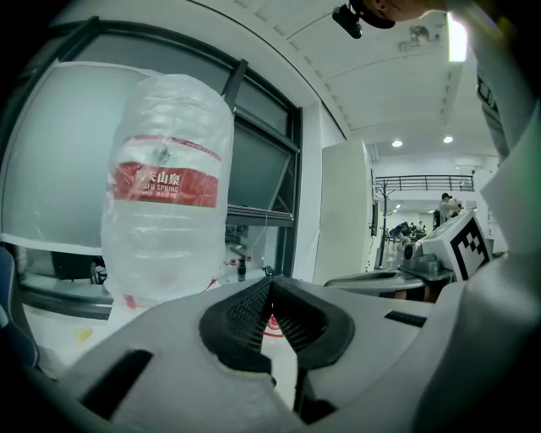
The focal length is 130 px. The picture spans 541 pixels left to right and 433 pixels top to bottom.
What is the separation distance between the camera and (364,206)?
2.914 feet

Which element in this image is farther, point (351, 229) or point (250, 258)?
point (250, 258)

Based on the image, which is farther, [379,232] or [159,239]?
[379,232]

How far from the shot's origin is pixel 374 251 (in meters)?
1.414

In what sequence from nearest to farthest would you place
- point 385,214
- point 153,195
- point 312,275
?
point 153,195 < point 312,275 < point 385,214

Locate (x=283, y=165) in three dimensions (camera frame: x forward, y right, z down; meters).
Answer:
(1.431, 0.162, -0.583)

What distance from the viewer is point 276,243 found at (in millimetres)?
1500

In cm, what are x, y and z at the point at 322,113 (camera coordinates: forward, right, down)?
(126.2, 64.9, -125.0)

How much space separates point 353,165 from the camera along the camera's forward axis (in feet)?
3.164

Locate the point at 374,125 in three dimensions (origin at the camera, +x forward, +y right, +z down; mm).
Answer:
(1622, 1894, -1616)

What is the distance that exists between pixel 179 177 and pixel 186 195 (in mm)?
30

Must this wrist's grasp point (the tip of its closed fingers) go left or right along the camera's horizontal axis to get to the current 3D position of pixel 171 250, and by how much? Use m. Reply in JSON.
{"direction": "left", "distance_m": 0.156}

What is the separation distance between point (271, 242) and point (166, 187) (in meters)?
1.478

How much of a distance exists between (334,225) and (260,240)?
0.945m

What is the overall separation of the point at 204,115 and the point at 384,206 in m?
2.992

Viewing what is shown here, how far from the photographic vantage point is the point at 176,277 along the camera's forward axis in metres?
0.172

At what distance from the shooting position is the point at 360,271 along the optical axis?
2.810ft

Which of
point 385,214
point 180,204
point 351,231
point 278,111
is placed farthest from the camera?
point 385,214

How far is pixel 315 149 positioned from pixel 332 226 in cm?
84.5

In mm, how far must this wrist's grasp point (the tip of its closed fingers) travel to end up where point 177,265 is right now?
169

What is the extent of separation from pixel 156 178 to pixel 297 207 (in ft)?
4.258

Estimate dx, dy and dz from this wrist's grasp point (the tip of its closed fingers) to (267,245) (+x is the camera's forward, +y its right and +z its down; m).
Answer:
(1.511, -0.037, 0.344)

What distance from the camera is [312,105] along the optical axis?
51.49 inches

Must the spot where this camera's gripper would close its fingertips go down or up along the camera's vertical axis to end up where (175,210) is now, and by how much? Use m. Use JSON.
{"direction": "up", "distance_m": 0.061}

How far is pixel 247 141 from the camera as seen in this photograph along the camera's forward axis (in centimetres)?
105.7

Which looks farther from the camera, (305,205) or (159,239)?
(305,205)

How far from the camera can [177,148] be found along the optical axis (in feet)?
0.497
